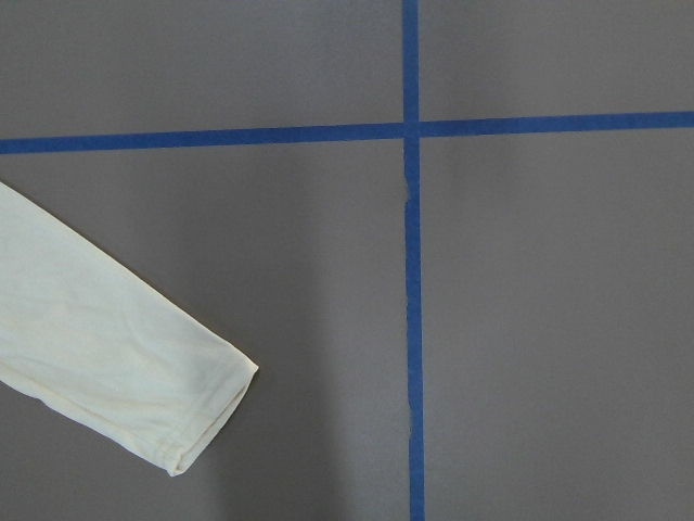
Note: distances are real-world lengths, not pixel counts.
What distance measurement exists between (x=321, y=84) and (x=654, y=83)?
0.678 feet

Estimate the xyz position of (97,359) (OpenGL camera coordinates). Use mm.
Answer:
(-170, -68, -340)

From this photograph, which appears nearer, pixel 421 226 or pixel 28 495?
pixel 421 226

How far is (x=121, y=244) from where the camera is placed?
33.8 centimetres

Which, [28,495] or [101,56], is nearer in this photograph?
[101,56]

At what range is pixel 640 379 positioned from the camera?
324 mm

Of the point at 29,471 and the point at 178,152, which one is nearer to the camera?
the point at 178,152

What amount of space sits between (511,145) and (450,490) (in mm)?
229

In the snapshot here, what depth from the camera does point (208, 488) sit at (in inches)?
13.63

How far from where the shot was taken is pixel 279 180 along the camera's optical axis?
327mm

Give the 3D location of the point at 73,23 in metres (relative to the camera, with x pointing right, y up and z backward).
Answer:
(-0.180, 0.154, -0.327)

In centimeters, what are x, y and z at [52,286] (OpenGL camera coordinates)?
(-20.1, -1.8, -34.0)

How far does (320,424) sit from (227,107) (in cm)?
21.8

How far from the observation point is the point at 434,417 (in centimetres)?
33.3

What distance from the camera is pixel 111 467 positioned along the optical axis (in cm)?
35.0

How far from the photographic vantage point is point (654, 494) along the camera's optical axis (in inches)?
12.87

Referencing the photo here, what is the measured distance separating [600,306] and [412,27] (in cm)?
21.4

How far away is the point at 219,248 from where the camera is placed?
33.4 cm

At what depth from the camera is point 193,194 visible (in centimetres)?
33.2

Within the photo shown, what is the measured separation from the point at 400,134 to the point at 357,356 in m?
0.148

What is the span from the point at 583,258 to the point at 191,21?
29.5 centimetres
